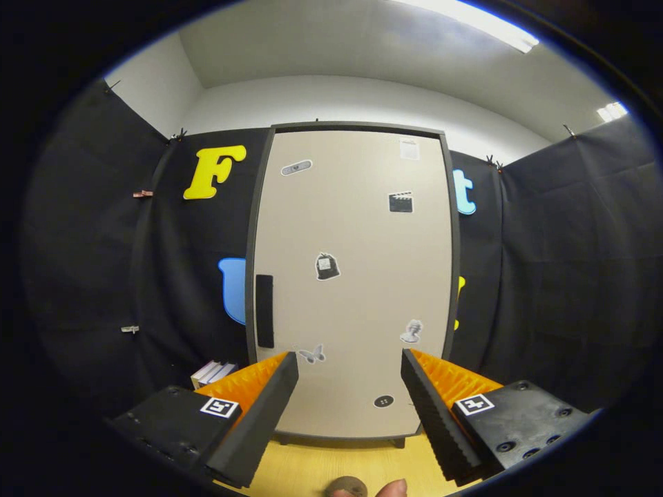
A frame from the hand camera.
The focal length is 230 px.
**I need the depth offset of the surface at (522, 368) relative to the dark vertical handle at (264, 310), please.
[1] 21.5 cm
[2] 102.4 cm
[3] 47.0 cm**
1

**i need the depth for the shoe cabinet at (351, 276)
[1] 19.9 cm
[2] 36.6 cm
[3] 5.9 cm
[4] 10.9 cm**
2

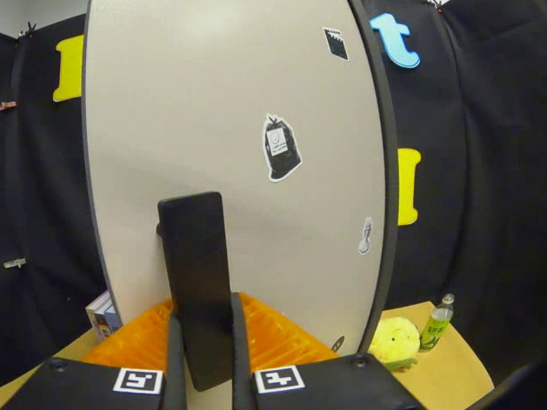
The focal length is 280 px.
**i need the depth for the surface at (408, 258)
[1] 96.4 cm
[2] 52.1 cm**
1

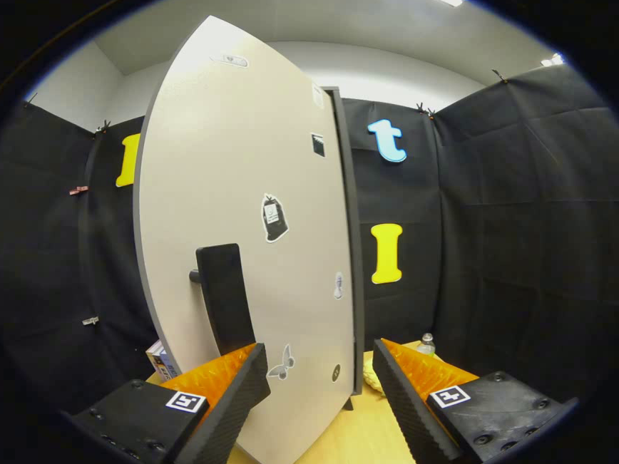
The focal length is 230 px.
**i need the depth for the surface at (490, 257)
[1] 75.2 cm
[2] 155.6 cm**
1

